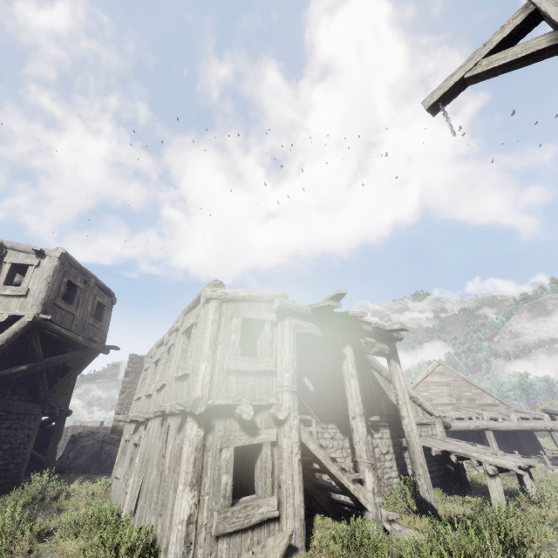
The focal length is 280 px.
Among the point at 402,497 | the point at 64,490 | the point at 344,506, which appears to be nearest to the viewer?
the point at 344,506

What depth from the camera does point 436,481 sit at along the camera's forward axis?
36.4 feet

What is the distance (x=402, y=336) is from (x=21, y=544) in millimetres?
11236

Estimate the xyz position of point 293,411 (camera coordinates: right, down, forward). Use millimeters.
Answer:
(341, 3129, 6609)

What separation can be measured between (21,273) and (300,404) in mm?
13012

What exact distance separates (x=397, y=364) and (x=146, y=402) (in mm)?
9081

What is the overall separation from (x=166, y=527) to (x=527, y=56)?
8.38m

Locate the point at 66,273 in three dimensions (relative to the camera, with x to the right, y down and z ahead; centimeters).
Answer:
(-883, -24, 1161)

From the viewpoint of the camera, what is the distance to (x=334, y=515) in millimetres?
8117

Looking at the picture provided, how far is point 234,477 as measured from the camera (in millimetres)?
7477

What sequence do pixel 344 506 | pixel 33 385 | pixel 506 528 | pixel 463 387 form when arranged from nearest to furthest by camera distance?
pixel 506 528, pixel 344 506, pixel 33 385, pixel 463 387

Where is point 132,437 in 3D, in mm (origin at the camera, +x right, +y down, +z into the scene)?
(-5586, 6018, 10609)

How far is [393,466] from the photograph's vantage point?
10.3 m

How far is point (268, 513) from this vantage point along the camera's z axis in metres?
5.54

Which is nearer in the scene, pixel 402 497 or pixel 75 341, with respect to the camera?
pixel 402 497

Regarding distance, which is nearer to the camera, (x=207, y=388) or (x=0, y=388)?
(x=207, y=388)

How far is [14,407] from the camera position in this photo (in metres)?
11.5

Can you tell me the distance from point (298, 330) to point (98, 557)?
5.71 m

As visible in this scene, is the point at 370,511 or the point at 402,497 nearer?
the point at 370,511

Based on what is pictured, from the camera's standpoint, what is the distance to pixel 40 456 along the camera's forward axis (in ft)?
45.9

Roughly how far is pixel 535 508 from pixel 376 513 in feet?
20.3

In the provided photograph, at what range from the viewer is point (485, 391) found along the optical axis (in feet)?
63.7

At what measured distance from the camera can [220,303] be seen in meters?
7.01
